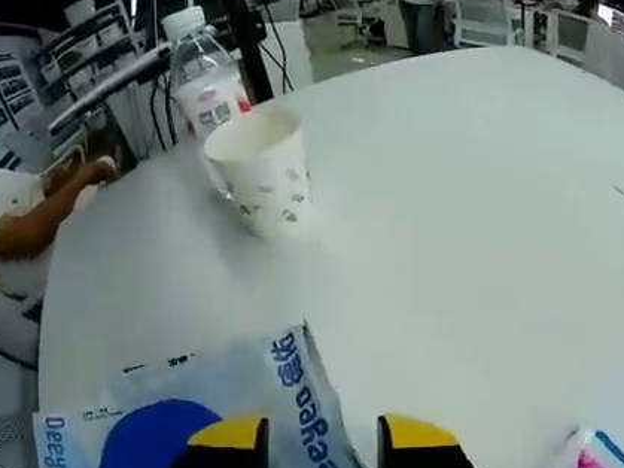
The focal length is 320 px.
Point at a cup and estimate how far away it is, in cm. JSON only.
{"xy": [271, 210], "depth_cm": 20.3}
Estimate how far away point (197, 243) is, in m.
0.251
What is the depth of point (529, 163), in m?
0.241
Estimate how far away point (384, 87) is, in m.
0.400
